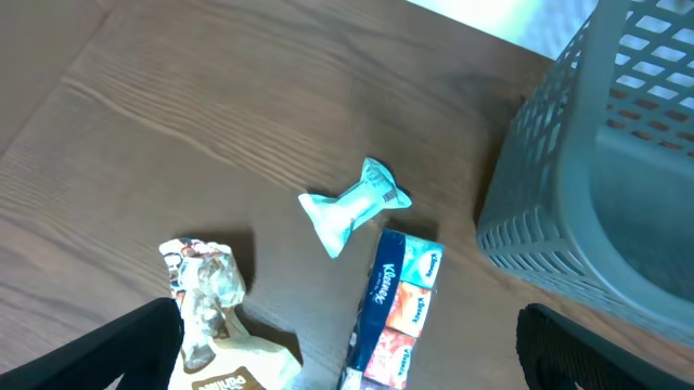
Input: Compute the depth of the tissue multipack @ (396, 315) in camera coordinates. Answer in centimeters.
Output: 38.1 cm
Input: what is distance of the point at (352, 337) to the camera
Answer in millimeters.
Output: 406 mm
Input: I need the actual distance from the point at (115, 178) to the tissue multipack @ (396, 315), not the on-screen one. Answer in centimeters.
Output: 40.7 cm
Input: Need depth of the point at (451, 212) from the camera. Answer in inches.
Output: 18.6 in
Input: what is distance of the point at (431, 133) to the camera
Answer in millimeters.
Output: 499 mm
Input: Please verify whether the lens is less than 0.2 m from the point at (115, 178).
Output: no
